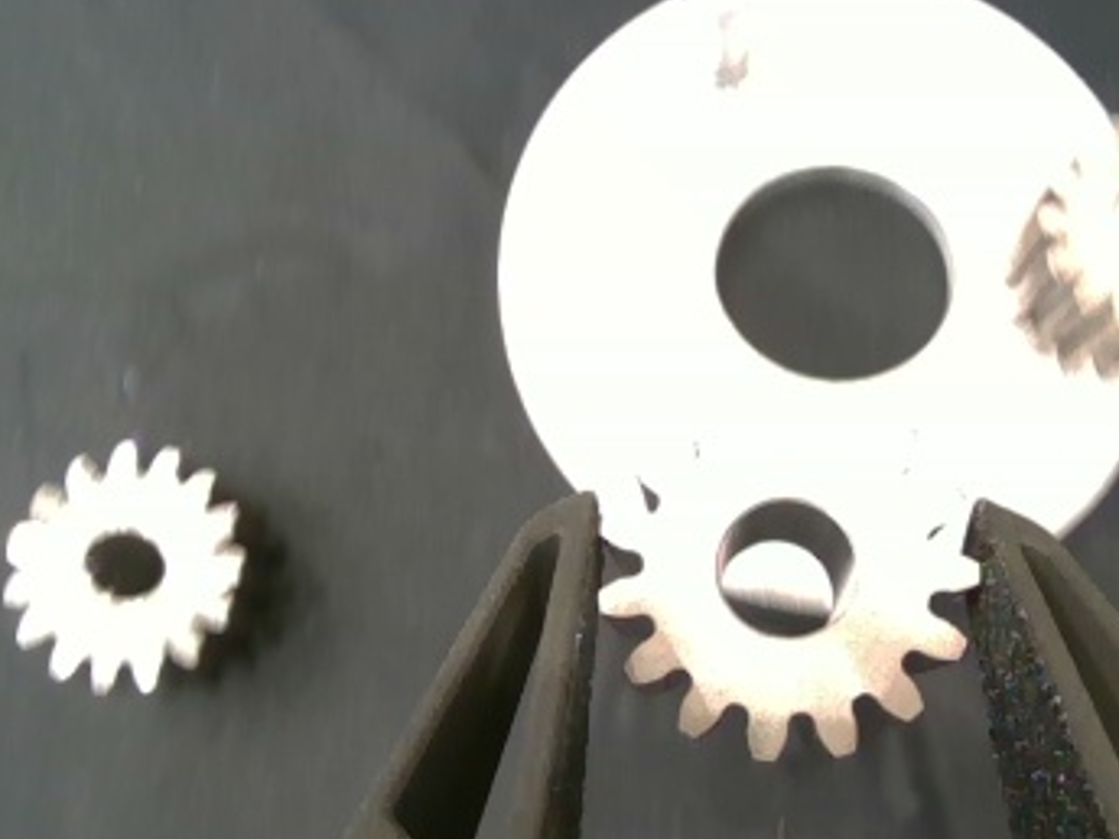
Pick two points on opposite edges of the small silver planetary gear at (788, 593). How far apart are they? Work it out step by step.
Real size ≈ 3.1 cm
Opposite edges: (773, 760), (799, 472)
Apparent size = √((799 − 773)² + (760 − 472)²) = 289 px
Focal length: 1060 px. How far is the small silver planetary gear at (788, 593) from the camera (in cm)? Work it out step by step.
Distance from the camera = focal length × real size / apparent size = 1060 × 3.1 / 289 = 11.4 cm
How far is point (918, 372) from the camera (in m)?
0.219
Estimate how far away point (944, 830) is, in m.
0.214
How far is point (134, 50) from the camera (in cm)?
22.8
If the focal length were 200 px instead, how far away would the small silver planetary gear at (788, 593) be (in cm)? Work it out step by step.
Distance from the camera = focal length × real size / apparent size = 200 × 3.1 / 289 = 2.1 cm
